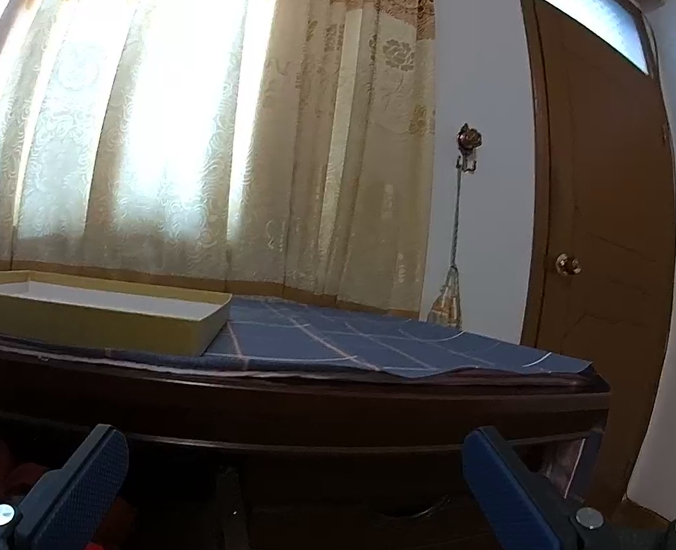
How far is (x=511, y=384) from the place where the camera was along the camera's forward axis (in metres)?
0.320

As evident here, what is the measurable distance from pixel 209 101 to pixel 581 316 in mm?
1185

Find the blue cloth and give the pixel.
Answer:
[356, 345]

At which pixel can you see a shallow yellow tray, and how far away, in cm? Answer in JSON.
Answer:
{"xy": [60, 312], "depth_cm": 22.3}

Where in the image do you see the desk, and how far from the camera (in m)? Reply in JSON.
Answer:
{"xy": [356, 404], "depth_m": 0.269}

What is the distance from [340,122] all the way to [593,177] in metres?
0.884

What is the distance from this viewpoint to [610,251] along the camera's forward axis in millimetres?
1141

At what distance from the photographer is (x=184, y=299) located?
0.494 meters

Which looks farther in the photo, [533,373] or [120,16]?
[120,16]

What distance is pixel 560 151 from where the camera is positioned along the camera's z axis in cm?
107.7

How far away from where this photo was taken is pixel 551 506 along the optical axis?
0.223 feet

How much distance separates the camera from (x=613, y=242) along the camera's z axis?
1.145 meters

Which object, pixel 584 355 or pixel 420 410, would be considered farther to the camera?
pixel 584 355

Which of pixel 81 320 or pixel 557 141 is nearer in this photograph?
pixel 81 320

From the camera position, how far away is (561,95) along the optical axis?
3.556 ft

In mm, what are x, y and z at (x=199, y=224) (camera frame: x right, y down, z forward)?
(-276, -106, 777)

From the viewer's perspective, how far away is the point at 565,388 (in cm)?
33.8

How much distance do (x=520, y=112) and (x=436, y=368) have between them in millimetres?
988

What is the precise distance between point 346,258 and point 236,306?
0.286 metres

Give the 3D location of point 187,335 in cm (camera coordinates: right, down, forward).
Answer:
(-9.9, 3.9, 25.2)
